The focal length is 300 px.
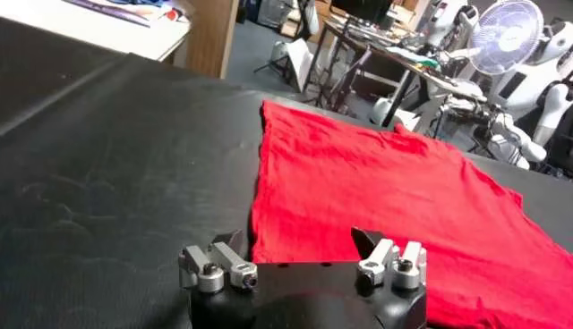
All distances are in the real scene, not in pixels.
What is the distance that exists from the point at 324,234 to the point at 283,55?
3602mm

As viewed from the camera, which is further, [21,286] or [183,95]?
[183,95]

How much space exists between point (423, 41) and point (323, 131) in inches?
117.26

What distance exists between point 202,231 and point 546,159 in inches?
87.85

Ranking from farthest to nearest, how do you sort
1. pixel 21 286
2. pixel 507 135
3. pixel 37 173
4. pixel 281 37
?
pixel 281 37 > pixel 507 135 > pixel 37 173 > pixel 21 286

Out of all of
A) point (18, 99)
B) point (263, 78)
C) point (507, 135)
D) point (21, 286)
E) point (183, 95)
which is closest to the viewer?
point (21, 286)

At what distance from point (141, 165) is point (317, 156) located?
24.7 centimetres

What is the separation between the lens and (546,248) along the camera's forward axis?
17.58 inches

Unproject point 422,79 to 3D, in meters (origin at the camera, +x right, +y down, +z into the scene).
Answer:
(1.357, -0.864, 2.934)

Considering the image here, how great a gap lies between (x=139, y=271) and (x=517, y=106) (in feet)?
7.39

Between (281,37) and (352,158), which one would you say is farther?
(281,37)

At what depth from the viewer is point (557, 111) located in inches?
62.55

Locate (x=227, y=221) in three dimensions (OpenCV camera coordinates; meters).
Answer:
(-0.059, 0.056, 0.292)

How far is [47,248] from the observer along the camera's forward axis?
214 mm

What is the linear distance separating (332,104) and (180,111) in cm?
238.0

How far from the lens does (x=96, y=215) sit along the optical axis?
0.816 ft

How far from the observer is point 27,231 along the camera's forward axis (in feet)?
0.72

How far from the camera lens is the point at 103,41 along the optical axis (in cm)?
57.9

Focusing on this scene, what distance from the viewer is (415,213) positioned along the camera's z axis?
0.42 meters

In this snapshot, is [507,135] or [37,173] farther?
[507,135]

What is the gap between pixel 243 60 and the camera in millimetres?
3585

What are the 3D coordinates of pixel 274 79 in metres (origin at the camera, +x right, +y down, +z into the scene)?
(-0.143, -0.986, 3.367)

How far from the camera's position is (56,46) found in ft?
1.59
